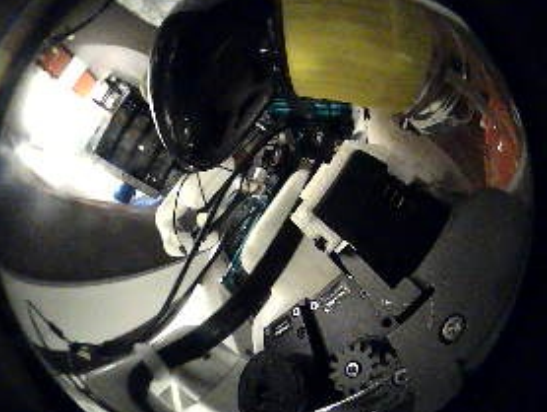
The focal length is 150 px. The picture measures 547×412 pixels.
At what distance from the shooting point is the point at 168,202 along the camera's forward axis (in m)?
0.428

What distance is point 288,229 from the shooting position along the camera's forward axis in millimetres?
171

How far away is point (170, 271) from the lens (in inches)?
71.77

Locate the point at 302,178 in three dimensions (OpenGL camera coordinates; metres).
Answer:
(0.042, 0.041, -0.218)

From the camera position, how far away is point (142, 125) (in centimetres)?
223.4

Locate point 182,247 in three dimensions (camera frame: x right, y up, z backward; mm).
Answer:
(-220, -102, -317)

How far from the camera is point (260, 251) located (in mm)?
194

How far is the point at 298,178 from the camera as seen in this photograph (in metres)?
0.219

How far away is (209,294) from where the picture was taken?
11.588 feet

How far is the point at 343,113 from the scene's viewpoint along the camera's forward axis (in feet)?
1.144

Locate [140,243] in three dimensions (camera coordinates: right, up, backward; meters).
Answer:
(-2.007, -0.591, -1.721)

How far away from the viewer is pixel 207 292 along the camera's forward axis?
3.588 m
